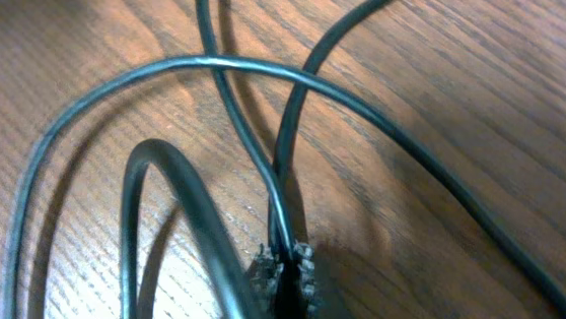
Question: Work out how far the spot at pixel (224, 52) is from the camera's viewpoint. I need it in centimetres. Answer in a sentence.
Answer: The distance between the lens and the spot at pixel (224, 52) is 12.4 cm.

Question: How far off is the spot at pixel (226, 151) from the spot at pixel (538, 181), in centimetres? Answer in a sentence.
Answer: distance from the spot at pixel (538, 181) to the spot at pixel (226, 151) is roughly 10.4 cm

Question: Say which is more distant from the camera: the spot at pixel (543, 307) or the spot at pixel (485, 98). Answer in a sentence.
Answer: Depth comparison of the spot at pixel (543, 307) and the spot at pixel (485, 98): the farther is the spot at pixel (485, 98).

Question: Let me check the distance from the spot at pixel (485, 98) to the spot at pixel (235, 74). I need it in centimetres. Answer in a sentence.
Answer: The segment joining the spot at pixel (485, 98) and the spot at pixel (235, 74) has a length of 9.0 cm.

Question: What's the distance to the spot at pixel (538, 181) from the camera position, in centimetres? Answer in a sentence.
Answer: The distance between the camera and the spot at pixel (538, 181) comes out to 10.9 cm.

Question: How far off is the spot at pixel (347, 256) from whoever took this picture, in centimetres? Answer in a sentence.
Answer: Seen from the camera, the spot at pixel (347, 256) lies at a depth of 10.1 cm.

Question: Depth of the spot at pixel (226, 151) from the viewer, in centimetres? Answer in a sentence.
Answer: The spot at pixel (226, 151) sits 11.2 cm from the camera.

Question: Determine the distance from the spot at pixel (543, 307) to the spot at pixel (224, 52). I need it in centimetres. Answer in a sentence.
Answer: The vector from the spot at pixel (543, 307) to the spot at pixel (224, 52) has a length of 13.3 cm.

